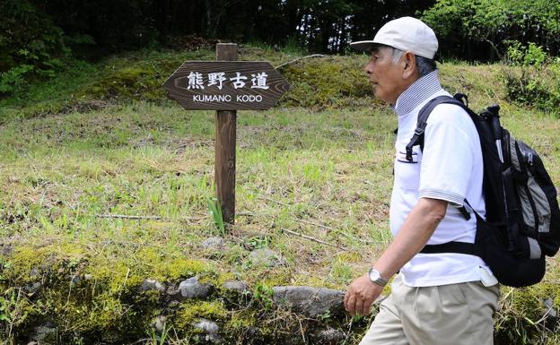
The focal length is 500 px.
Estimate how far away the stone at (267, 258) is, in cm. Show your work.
Edge pixels: (248, 257), (284, 258)
Physical size ≈ 23.4 cm
Apparent size = sqrt((284 - 248)^2 + (258 - 257)^2) = 36 px
Distance = focal length * physical size / apparent size = 500 * 23.4 / 36 = 325.0 cm
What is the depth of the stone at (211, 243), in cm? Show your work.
Edge pixels: (200, 243), (223, 241)
Physical size ≈ 15.5 cm
Apparent size = sqrt((223 - 200)^2 + (243 - 241)^2) = 23 px
Distance = focal length * physical size / apparent size = 500 * 15.5 / 23 = 337.0 cm
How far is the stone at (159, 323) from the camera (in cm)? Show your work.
Edge pixels: (160, 315), (160, 333)
Physical size ≈ 10.4 cm
Apparent size = 333 - 315 = 18 px
Distance = focal length * physical size / apparent size = 500 * 10.4 / 18 = 288.9 cm
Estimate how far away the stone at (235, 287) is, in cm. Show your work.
Edge pixels: (223, 283), (247, 288)
Physical size ≈ 14.2 cm
Apparent size = sqrt((247 - 223)^2 + (288 - 283)^2) = 25 px
Distance = focal length * physical size / apparent size = 500 * 14.2 / 25 = 284.0 cm
